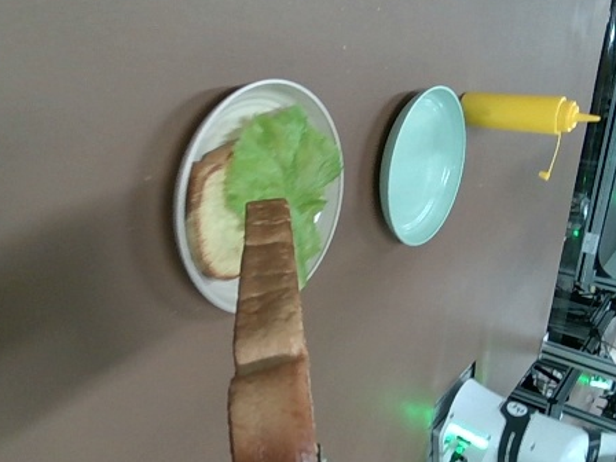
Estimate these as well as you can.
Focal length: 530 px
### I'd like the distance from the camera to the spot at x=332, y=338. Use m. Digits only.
0.640

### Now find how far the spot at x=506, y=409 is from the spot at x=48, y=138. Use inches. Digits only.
37.4

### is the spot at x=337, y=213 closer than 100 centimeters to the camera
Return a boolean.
True

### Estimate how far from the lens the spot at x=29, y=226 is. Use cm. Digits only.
33.3

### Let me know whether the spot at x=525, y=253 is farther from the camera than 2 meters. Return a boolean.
False

